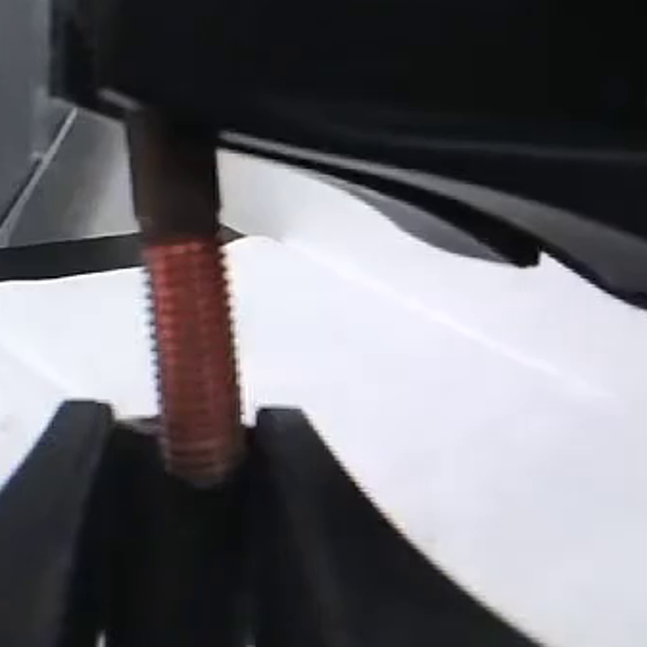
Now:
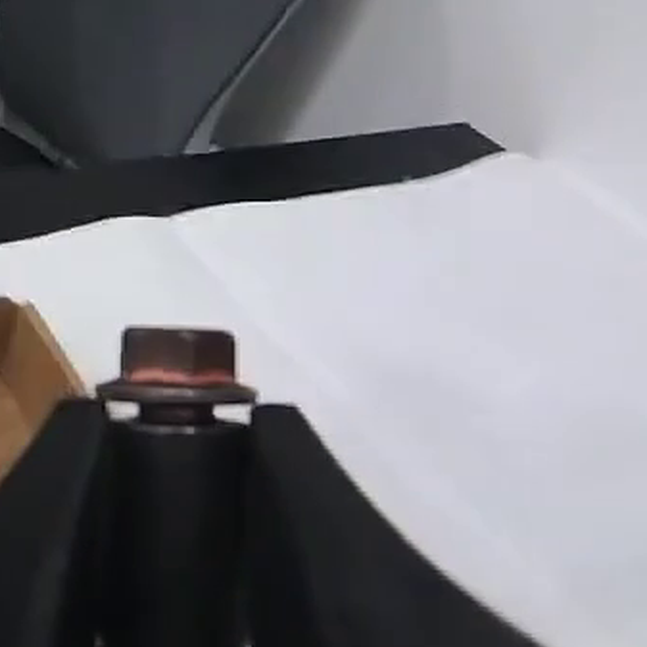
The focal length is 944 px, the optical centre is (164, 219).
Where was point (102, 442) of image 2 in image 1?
on the gripper
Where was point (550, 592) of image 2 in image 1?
hidden
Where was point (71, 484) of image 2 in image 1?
on the gripper
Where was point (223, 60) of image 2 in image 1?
out of view
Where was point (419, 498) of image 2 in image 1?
hidden
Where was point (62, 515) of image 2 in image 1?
on the gripper
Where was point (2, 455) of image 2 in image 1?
out of view
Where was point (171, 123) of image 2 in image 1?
out of view
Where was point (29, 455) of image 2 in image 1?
on the gripper
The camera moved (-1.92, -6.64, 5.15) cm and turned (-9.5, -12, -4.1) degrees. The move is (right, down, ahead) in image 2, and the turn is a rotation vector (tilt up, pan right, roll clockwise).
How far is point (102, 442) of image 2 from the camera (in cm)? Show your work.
In image 1: it moves with the camera, so can't triangulate
Depth by eye ≈ 10.5 cm
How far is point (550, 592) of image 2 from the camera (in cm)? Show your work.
In image 1: hidden, so can't triangulate
Depth by eye ≈ 41.0 cm
